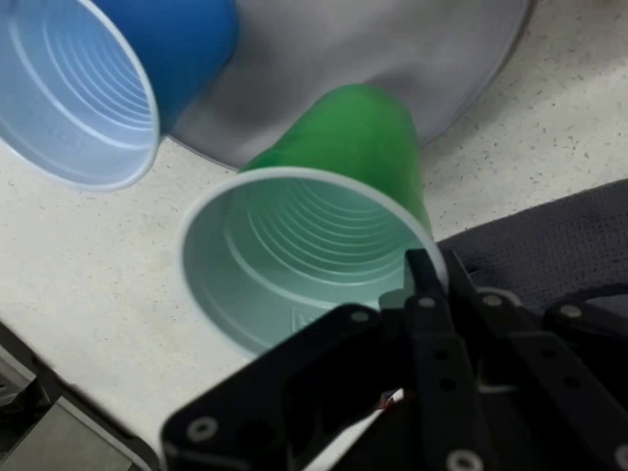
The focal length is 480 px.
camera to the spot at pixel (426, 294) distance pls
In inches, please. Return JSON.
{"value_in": 5.0}

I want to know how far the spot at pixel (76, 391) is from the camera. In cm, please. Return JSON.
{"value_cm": 60.9}

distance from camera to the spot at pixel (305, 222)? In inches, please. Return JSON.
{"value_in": 8.7}

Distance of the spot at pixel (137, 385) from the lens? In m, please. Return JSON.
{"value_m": 0.569}

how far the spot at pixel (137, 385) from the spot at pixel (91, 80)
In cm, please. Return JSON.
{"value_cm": 41.5}

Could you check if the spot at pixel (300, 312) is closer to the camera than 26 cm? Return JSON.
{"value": true}

